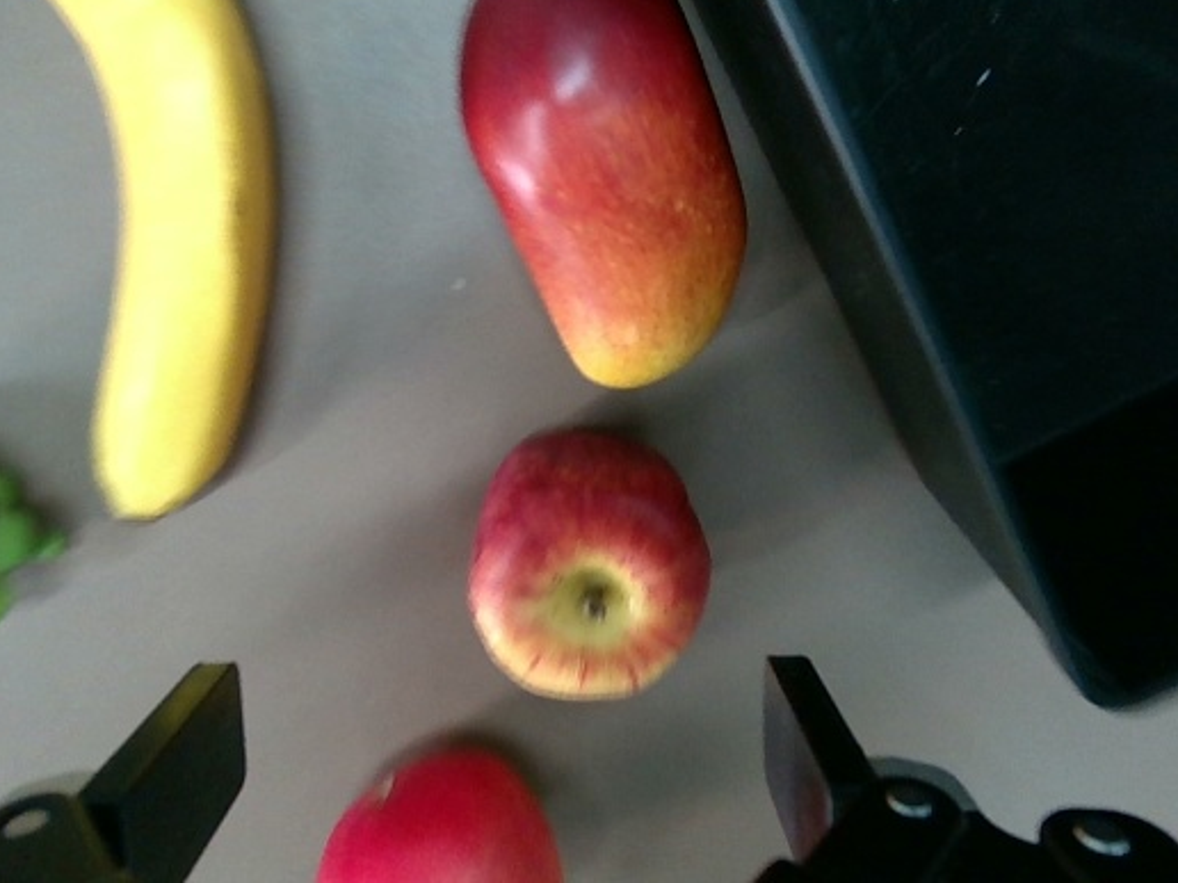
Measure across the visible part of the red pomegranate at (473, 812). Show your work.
True size ≈ 6.3 cm
Edge pixels: (348, 812), (544, 812)
Size in pixels = 544 - 348 = 196 px
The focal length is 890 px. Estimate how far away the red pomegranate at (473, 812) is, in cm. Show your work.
Depth = focal length * true size / size in pixels = 890 * 6.3 / 196 = 28.6 cm
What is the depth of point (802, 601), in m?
0.298
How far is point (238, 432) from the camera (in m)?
0.277
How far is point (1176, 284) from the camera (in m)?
0.276
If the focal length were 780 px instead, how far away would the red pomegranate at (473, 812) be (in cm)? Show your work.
Depth = focal length * true size / size in pixels = 780 * 6.3 / 196 = 25.1 cm
